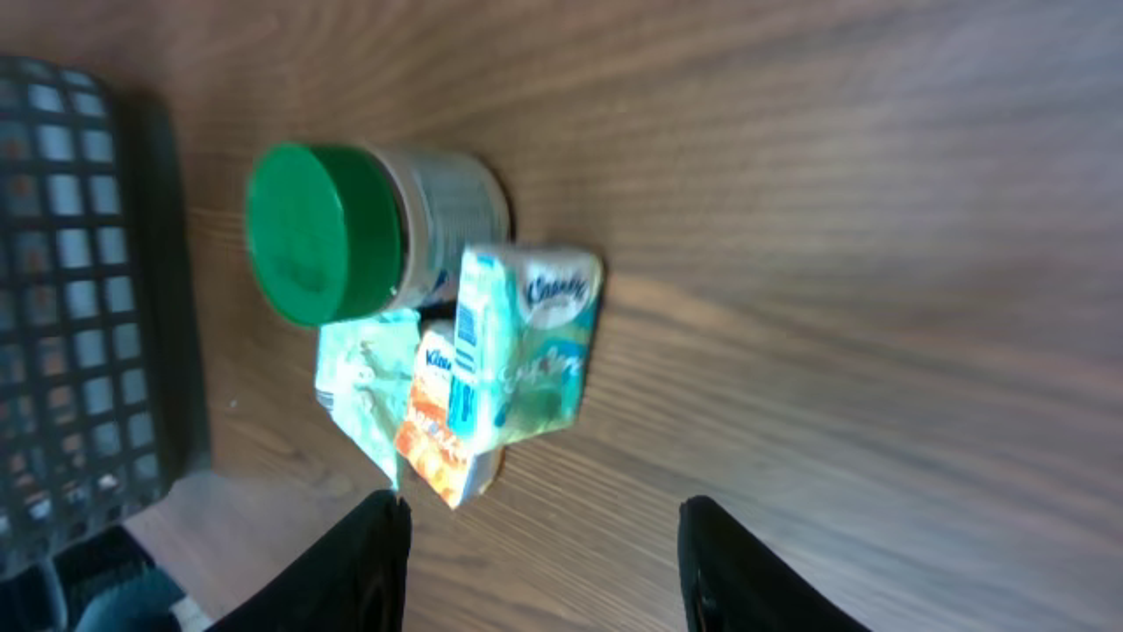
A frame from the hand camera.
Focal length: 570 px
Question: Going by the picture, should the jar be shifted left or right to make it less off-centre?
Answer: right

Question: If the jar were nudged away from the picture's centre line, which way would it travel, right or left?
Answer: left

